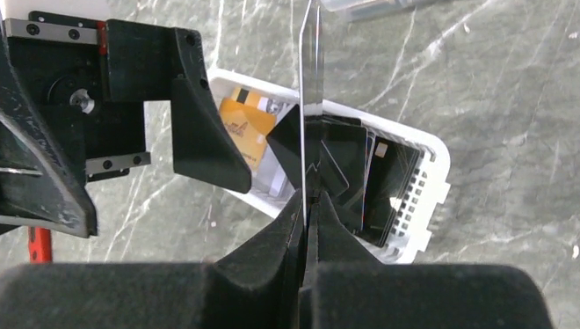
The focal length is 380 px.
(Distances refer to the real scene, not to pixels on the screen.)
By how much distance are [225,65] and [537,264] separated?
14.68 inches

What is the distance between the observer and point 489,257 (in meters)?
0.266

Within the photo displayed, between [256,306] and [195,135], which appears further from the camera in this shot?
[195,135]

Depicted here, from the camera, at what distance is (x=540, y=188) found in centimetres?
25.2

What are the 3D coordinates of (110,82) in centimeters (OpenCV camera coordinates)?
(-10.8, -5.0, 23.9)

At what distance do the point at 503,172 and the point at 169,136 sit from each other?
38.6 centimetres

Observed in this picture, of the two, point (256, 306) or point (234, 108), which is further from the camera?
point (234, 108)

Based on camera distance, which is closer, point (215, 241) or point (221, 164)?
point (221, 164)

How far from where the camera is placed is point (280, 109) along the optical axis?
372mm

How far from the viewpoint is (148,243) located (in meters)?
0.482

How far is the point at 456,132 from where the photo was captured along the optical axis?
0.959 feet

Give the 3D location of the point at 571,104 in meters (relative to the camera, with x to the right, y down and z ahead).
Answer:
(0.199, -0.042, 0.249)

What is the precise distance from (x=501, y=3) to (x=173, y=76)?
10.18 inches

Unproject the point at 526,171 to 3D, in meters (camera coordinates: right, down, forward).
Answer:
(0.171, 0.005, 0.259)

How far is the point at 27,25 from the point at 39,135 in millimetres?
78

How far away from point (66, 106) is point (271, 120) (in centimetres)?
18.5

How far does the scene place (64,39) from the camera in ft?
0.730

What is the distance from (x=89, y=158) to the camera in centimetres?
24.8

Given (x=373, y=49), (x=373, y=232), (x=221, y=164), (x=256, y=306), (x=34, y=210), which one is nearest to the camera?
(x=256, y=306)

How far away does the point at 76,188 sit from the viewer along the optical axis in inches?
6.55

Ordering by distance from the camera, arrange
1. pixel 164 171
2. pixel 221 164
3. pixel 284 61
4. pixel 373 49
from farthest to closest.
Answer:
pixel 164 171 > pixel 284 61 > pixel 373 49 > pixel 221 164

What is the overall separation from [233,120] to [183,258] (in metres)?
0.166

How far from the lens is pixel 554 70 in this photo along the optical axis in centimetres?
25.8
